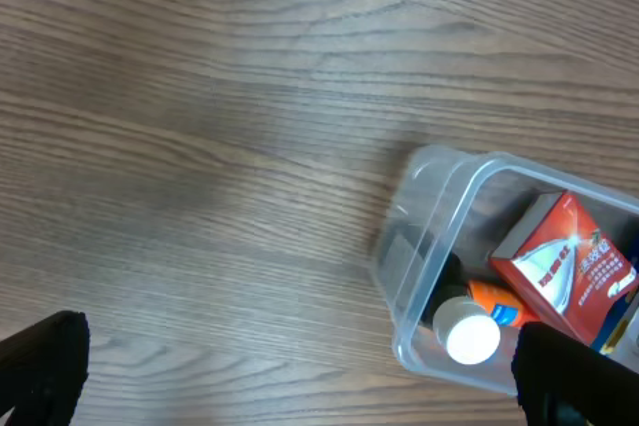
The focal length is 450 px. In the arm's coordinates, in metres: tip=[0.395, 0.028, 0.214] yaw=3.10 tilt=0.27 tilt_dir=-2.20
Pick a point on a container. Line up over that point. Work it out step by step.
Container: pixel (465, 197)
Going straight down, the gripper lands at: (251, 154)
Gap right in the picture ≈ 0.104 m
Gap up in the picture ≈ -0.006 m
Picture right, in the arm's axes = (cos(yaw), sin(yaw)) = (cos(3.10), sin(3.10)) = (-0.999, 0.042)
Picture up, in the arm's axes = (-sin(yaw), cos(yaw)) = (-0.042, -0.999)
Move = gap right * picture right + gap up * picture up = 0.104 * (-0.999, 0.042) + (-0.006) * (-0.042, -0.999) = (-0.104, 0.010) m
Goal = tip + move = (0.395, 0.028) + (-0.104, 0.010) = (0.291, 0.038) m
Distance to move = sqrt((-0.104)^2 + 0.010^2) = 0.104 m
Lined up already (within 0.02 m)? 0.104 >= 0.02, so no
